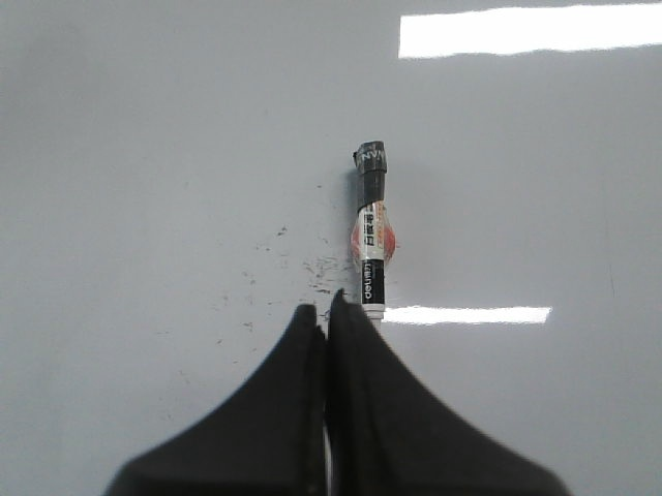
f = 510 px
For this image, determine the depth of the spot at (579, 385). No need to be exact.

The camera is 32 cm from the spot at (579, 385).

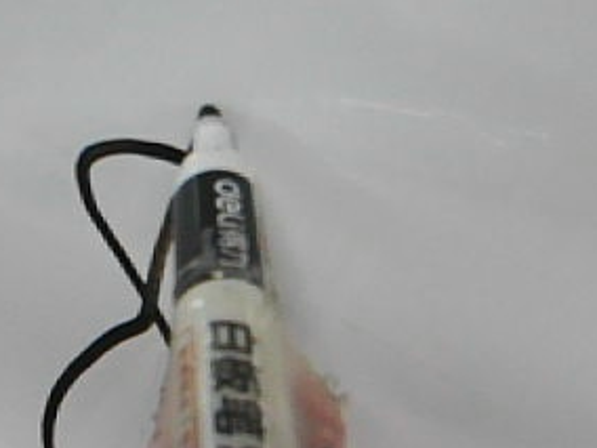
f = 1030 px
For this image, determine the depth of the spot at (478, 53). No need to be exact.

The camera is 17 cm from the spot at (478, 53).

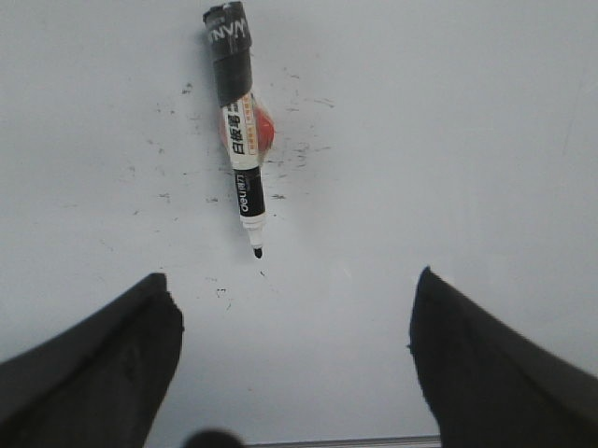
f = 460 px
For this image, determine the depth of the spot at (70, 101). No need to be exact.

The camera is 25 cm from the spot at (70, 101).

